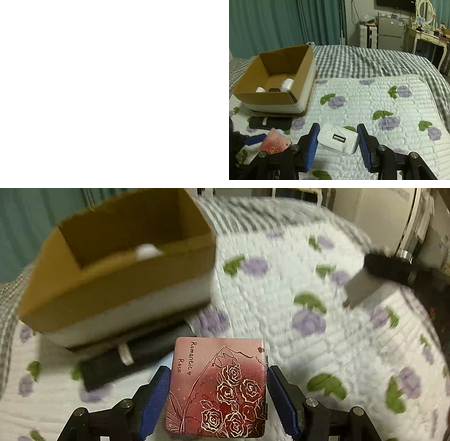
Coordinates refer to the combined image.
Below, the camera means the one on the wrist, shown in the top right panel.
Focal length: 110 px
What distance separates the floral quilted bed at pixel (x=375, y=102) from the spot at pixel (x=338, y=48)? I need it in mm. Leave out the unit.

332

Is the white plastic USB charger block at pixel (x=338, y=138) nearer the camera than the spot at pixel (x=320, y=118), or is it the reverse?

white plastic USB charger block at pixel (x=338, y=138)

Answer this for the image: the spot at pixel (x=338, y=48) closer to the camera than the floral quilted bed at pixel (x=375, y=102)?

No

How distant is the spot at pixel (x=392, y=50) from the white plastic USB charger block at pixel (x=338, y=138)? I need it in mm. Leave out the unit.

1878

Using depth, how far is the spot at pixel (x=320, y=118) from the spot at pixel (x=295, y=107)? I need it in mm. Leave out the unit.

67

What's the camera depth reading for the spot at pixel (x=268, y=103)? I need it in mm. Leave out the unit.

233

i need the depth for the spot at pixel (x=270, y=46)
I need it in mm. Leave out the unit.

1247

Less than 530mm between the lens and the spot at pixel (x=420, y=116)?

Yes

